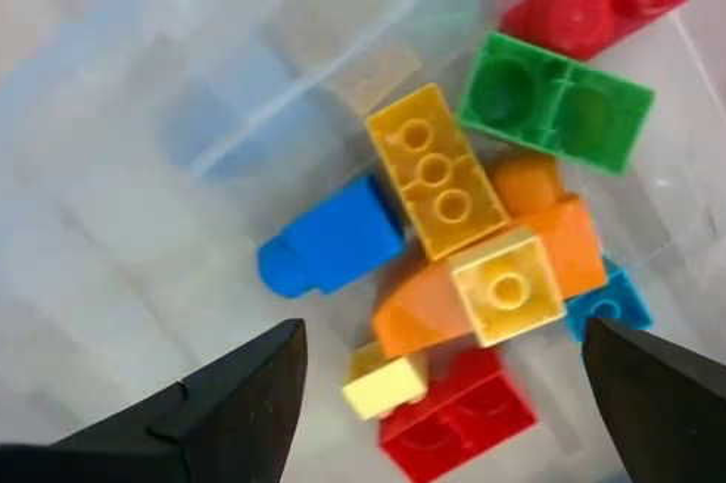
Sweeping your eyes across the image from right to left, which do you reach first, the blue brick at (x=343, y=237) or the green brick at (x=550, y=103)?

The green brick

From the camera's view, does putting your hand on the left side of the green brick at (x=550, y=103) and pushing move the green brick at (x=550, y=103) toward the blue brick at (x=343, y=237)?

No

